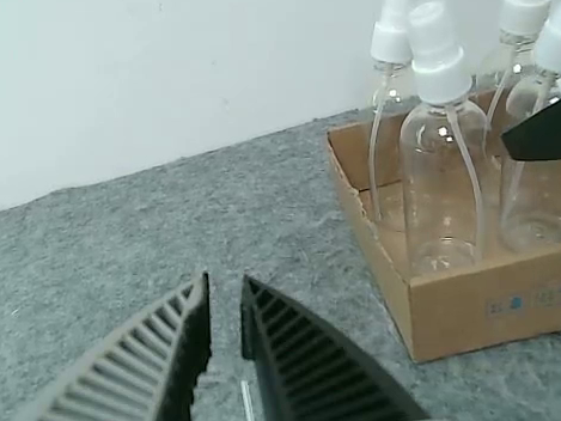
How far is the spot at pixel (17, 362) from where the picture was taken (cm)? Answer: 31.1 cm
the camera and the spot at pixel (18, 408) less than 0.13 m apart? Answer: no
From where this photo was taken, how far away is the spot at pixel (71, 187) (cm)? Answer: 47.5 cm
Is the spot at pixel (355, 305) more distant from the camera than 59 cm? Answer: no
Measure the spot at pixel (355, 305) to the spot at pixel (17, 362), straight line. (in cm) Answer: 19.7 cm
